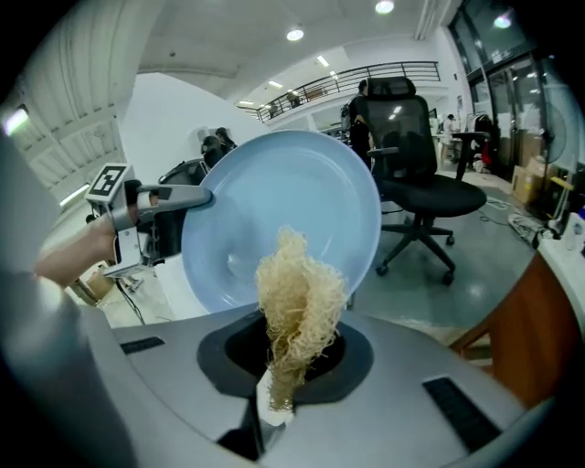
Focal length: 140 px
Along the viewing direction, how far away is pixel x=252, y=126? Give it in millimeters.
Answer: 3318
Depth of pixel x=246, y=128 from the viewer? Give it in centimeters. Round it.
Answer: 313
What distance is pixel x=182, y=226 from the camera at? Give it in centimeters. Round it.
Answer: 18
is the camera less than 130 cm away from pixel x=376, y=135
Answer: yes
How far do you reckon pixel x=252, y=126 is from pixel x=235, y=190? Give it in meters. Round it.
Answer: 4.44
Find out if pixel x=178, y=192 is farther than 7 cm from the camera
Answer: yes
